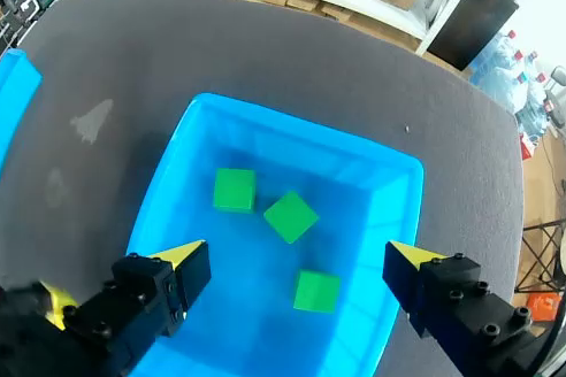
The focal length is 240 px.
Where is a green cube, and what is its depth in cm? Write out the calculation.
Pixel: (291, 216)
Opposite edges: (275, 230), (305, 203)
Apparent span = √((305 - 275)² + (230 - 203)²) = 40 px
Real span ≈ 2.9 cm
Distance = focal length × real span / apparent span = 240 × 2.9 / 40 = 17.4 cm
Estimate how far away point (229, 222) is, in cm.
19.2
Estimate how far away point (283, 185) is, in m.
0.207
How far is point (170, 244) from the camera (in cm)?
16.6
